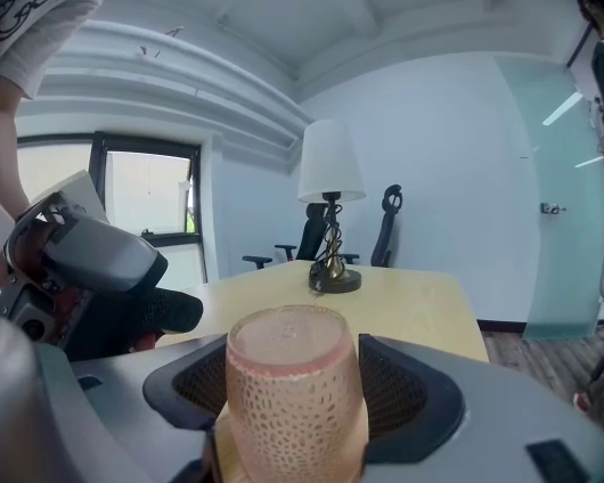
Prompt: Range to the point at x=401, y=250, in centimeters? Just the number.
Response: 135.0

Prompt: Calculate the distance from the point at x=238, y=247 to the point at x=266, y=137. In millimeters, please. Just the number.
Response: 1266

